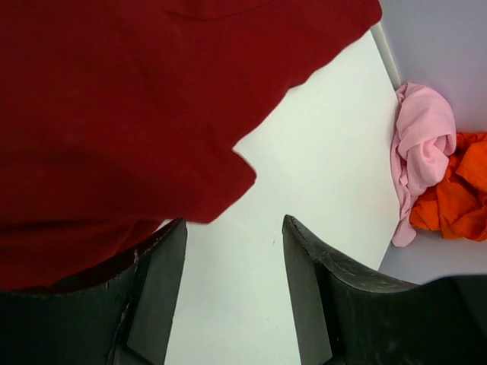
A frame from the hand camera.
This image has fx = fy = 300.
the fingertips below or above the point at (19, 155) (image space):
below
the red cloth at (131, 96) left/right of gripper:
left
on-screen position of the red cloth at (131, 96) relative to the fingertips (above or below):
above
